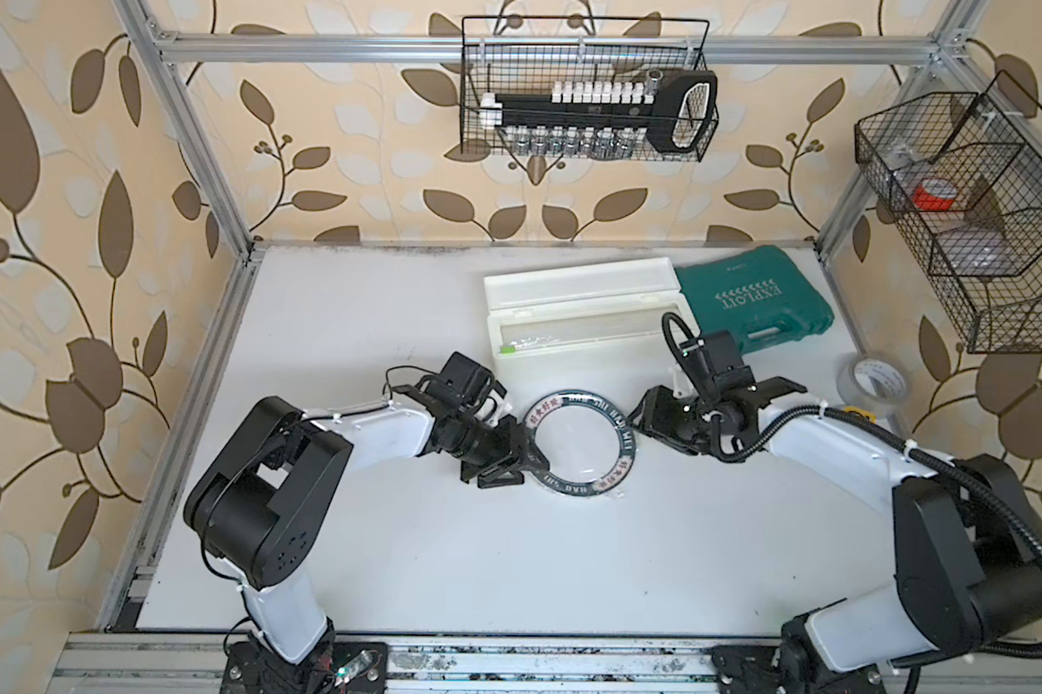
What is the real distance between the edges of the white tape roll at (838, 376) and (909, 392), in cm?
11.4
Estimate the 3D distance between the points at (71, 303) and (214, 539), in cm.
48.7
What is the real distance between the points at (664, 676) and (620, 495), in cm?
23.1
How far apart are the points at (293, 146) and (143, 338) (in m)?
0.409
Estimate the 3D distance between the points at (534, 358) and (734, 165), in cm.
52.7
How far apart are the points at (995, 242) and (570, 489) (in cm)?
65.5
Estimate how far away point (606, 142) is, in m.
0.889
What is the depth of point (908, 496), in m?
0.457
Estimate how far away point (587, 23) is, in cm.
92.4
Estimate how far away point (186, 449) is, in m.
0.982
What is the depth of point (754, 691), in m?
0.739
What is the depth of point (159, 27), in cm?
93.0
